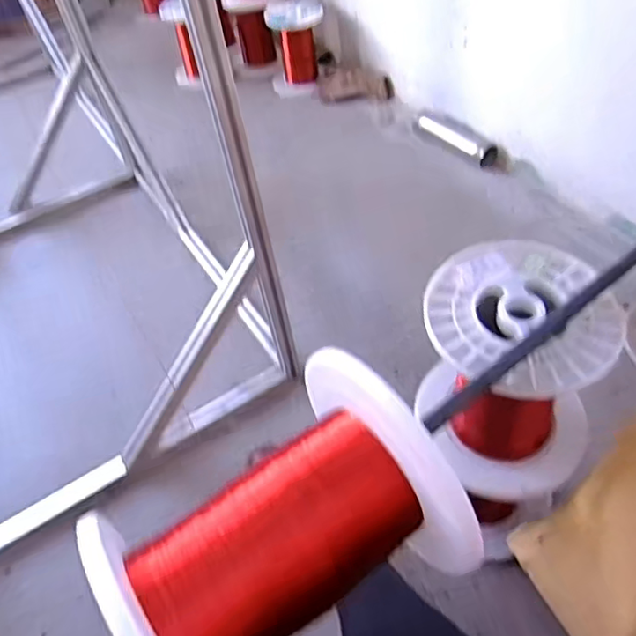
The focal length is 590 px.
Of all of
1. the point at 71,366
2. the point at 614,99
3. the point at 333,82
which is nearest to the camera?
the point at 614,99

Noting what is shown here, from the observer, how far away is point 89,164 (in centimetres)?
153.0

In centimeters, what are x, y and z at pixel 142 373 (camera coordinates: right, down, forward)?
(-34.5, 10.7, 119.0)

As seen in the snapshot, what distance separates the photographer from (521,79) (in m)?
1.266

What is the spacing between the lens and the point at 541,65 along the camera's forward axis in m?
1.212

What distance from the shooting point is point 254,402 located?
1.065 m

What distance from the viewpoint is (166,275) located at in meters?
1.346

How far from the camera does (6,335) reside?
1.308 metres

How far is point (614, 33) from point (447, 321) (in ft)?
2.621

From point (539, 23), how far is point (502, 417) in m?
0.894

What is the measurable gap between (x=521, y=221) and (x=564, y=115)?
240 millimetres

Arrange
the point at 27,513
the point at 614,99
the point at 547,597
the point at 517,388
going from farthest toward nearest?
1. the point at 614,99
2. the point at 27,513
3. the point at 547,597
4. the point at 517,388

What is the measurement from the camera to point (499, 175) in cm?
136.8

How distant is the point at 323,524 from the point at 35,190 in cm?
137.2

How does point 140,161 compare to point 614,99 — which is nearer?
point 614,99

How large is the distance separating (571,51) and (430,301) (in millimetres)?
819

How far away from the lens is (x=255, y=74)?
184.8 centimetres

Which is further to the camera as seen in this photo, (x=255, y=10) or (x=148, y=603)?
(x=255, y=10)

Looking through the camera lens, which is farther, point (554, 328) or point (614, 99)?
point (614, 99)

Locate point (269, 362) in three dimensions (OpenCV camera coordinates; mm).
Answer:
(-93, 84, 1169)

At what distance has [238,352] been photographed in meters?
1.164

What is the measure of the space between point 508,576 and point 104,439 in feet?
2.362

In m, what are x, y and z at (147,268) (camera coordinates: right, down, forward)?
(-0.391, -0.118, 1.376)
